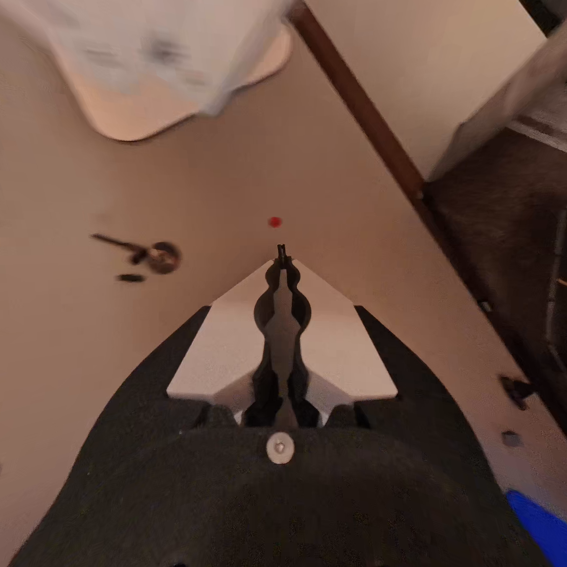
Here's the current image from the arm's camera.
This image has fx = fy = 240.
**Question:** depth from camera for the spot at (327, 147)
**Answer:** 18.7 cm

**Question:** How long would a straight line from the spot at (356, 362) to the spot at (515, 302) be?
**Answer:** 15.5 cm

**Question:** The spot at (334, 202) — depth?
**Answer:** 18.4 cm

